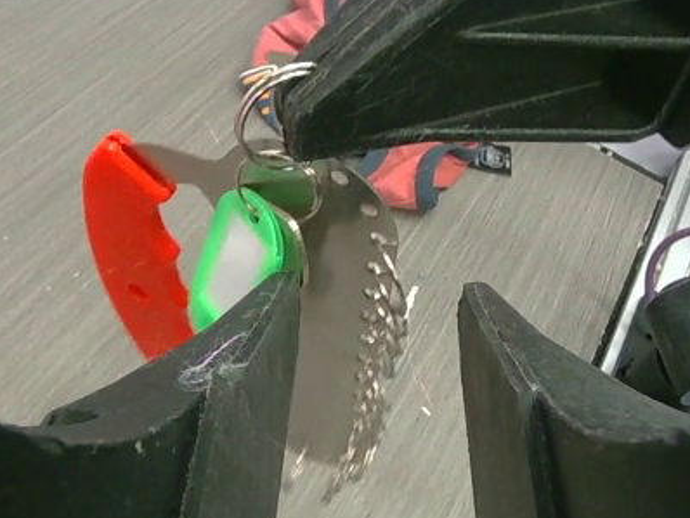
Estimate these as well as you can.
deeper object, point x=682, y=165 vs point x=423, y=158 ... point x=682, y=165
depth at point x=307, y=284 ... 154mm
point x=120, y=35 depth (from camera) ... 669mm
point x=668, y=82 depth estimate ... 134mm
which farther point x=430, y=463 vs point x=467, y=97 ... point x=430, y=463
